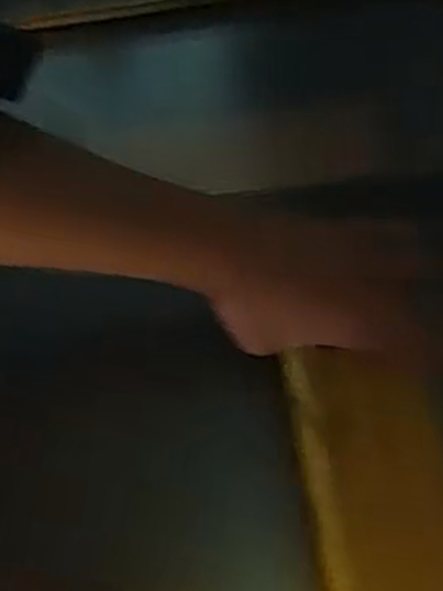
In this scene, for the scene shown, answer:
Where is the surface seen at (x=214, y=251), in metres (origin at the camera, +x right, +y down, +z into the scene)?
(-0.004, -0.026, 0.511)

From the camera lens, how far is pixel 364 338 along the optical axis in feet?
1.793

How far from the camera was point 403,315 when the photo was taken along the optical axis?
0.551 m

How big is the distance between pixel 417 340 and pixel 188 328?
216mm

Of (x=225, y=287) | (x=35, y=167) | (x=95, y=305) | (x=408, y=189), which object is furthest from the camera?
(x=95, y=305)

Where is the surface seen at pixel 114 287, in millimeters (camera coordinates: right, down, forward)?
(-87, -7, 708)

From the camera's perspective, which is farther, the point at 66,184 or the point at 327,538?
the point at 327,538

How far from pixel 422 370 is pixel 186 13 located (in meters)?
0.339

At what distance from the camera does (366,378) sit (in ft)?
1.785

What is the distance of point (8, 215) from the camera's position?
448 millimetres

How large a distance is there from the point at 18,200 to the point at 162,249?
0.087 m

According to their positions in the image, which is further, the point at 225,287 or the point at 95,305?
the point at 95,305

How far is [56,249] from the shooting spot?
46.1 cm

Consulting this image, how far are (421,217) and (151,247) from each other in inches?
7.26

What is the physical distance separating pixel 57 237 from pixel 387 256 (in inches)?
8.40

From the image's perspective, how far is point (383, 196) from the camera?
1.864 ft

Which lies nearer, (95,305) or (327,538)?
(327,538)

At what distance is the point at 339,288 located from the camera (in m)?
0.546

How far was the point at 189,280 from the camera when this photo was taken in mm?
502

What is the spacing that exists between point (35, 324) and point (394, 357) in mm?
304

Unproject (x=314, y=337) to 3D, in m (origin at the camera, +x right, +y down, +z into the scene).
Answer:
(0.057, 0.025, 0.542)

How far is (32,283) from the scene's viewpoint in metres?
0.702

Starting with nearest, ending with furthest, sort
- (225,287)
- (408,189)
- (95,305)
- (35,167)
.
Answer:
(35,167) → (225,287) → (408,189) → (95,305)
